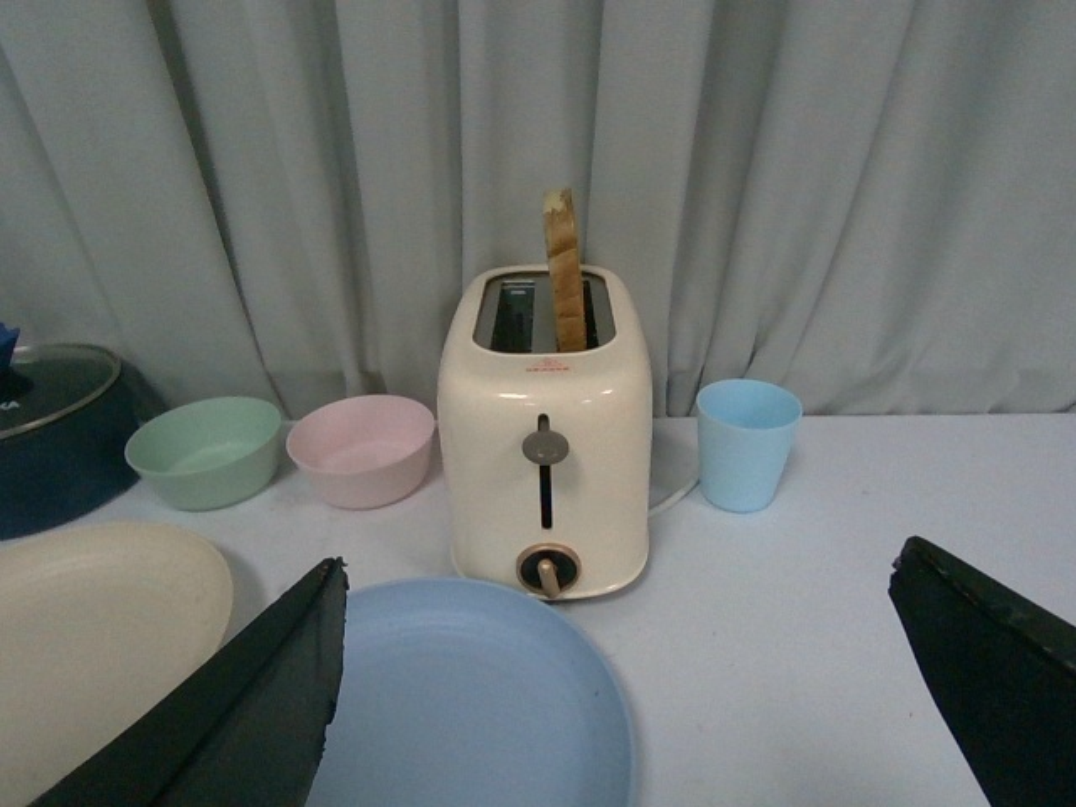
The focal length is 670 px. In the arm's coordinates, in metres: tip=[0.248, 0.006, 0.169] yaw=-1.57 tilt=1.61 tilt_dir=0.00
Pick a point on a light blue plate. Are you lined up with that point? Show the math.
Light blue plate: pixel (473, 696)
Going straight down, the gripper lands: below the image
Offset right in the image ≈ -0.052 m
Offset up in the image ≈ 0.178 m
Image right, in the arm's axes = (cos(yaw), sin(yaw)) = (cos(-1.57), sin(-1.57)) = (0.001, -1.000)
Image up, in the arm's axes = (-sin(yaw), cos(yaw)) = (1.000, 0.001)
Move = offset right × image right + offset up × image up = -0.052 × (0.001, -1.000) + 0.178 × (1.000, 0.001) = (0.178, 0.052) m
New position = tip + move = (0.248, 0.006) + (0.178, 0.052) = (0.426, 0.058) m
Length of the move = √(0.178² + 0.052²) = 0.185 m
Lined up (within 0.02 m)? 0.185 ≥ 0.02, so no
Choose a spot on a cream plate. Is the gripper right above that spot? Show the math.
Cream plate: pixel (93, 646)
Going straight down, the gripper lands: below the image
Offset right in the image ≈ -0.288 m
Offset up in the image ≈ 0.215 m
Image right, in the arm's axes = (cos(yaw), sin(yaw)) = (cos(-1.57), sin(-1.57)) = (0.001, -1.000)
Image up, in the arm's axes = (-sin(yaw), cos(yaw)) = (1.000, 0.001)
Move = offset right × image right + offset up × image up = -0.288 × (0.001, -1.000) + 0.215 × (1.000, 0.001) = (0.215, 0.288) m
New position = tip + move = (0.248, 0.006) + (0.215, 0.288) = (0.463, 0.294) m
Length of the move = √(0.215² + 0.288²) = 0.359 m
Lined up (within 0.02 m)? 0.359 ≥ 0.02, so no
